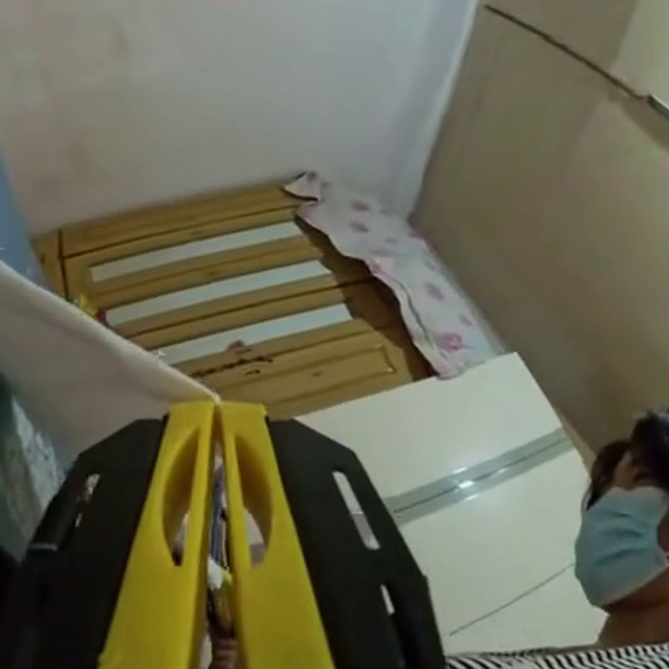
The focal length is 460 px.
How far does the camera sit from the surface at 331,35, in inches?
About 141.8 in
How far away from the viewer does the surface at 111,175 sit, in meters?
About 3.706 m
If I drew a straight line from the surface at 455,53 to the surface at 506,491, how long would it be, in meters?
About 3.937 m
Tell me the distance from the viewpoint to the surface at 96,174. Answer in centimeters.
About 363.6 cm
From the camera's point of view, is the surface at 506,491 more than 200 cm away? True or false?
True
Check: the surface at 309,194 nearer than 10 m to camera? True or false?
True
